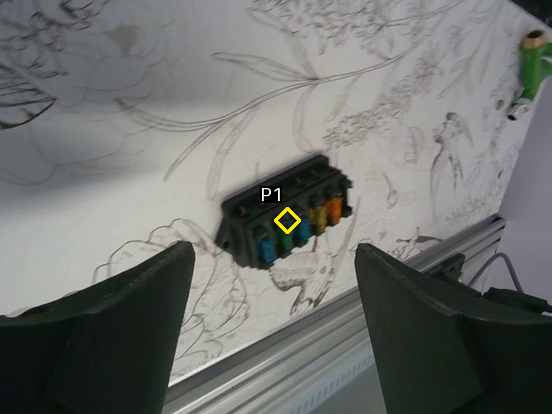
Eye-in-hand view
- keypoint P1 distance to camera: 0.219 m
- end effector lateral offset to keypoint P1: 0.013 m to the right
